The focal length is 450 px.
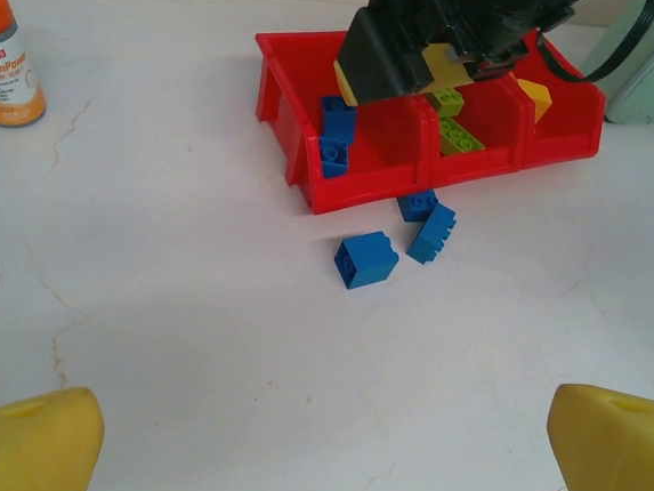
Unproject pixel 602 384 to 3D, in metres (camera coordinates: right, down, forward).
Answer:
(0.233, 0.117, 0.383)

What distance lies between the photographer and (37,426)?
0.074 meters

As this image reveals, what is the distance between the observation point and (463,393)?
35.1 cm

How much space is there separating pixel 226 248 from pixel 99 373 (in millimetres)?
133

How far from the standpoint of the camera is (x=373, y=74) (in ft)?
0.942

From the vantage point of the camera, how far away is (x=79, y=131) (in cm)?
40.7

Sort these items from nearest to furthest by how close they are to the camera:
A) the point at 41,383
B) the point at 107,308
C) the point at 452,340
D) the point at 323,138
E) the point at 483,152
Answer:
the point at 41,383, the point at 107,308, the point at 452,340, the point at 323,138, the point at 483,152

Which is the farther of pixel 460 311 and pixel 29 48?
pixel 29 48

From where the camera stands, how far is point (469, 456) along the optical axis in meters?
0.324

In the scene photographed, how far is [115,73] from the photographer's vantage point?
460mm

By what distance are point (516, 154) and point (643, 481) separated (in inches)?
17.33

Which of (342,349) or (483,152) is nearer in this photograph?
(342,349)

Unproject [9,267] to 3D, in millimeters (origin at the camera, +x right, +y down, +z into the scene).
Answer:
(-235, 17, 324)

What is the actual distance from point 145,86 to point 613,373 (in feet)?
1.712

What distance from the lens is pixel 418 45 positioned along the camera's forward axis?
10.79 inches

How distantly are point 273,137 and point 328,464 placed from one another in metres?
0.307

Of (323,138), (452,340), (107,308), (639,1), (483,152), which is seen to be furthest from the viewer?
(639,1)

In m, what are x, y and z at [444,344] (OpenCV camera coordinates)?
(0.096, 0.081, 0.370)

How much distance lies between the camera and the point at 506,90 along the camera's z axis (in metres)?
0.461

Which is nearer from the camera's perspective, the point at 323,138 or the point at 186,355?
the point at 186,355

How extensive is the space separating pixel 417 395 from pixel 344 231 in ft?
0.506

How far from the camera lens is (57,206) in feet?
1.182

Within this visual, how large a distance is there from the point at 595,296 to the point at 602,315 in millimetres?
20
